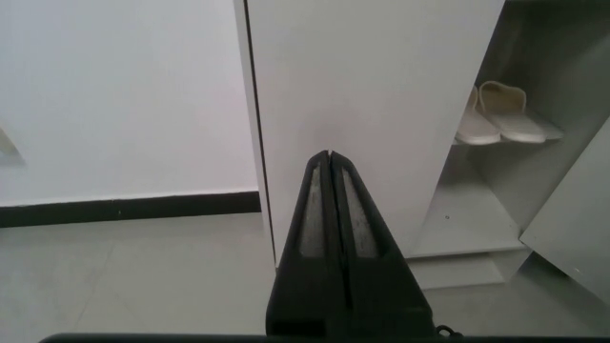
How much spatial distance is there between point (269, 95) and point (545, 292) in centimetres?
72.2

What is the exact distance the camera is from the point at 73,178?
2.349 ft

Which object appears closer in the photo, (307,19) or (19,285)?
(307,19)

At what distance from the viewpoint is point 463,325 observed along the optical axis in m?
0.606

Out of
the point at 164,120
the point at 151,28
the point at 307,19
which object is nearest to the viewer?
the point at 307,19

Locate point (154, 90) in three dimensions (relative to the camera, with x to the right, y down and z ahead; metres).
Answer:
(-0.285, -0.161, 0.598)

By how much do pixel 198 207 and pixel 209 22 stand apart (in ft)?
1.441

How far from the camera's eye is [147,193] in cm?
75.8

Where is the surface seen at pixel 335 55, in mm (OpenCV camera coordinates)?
(30, -115, 302)

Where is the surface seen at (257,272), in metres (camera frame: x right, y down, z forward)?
(-0.101, 0.217, 0.692)

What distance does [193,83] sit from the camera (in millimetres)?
595

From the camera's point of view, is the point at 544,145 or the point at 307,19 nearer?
the point at 307,19

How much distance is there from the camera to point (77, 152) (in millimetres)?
673

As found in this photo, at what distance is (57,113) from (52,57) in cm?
11.7

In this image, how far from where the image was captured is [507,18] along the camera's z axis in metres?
0.561

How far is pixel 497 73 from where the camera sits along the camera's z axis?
2.039ft

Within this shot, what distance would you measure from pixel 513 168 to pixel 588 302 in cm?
33.0

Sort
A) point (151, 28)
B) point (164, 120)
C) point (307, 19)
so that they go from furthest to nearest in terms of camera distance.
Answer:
1. point (164, 120)
2. point (151, 28)
3. point (307, 19)

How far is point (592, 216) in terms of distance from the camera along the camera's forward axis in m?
0.459

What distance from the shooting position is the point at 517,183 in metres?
0.598

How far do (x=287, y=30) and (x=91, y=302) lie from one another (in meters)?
0.685

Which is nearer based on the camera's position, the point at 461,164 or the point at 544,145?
the point at 544,145

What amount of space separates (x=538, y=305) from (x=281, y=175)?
2.039 feet
